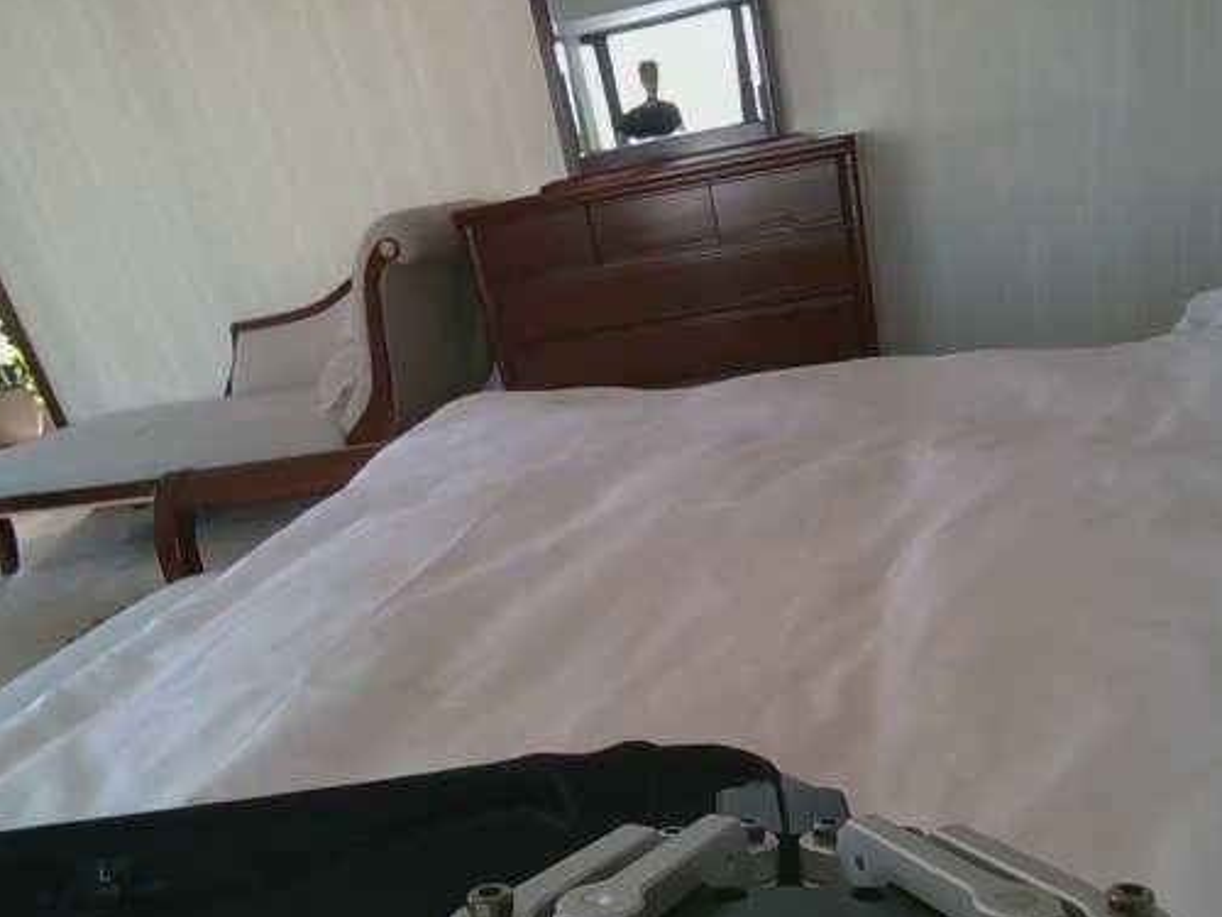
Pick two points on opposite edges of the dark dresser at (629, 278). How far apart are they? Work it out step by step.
True span ≈ 111.0 cm
Edge pixels: (484, 302), (863, 241)
Span in pixels = sqrt((863 - 484)^2 + (302 - 241)^2) = 384 px
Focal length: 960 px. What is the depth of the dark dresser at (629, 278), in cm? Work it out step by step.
Distance = focal length * true span / span in pixels = 960 * 111.0 / 384 = 277.5 cm
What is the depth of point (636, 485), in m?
0.89
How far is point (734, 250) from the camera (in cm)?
263.6
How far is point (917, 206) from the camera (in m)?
2.95
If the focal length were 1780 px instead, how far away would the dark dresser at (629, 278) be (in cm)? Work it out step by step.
Distance = focal length * true span / span in pixels = 1780 * 111.0 / 384 = 514.5 cm
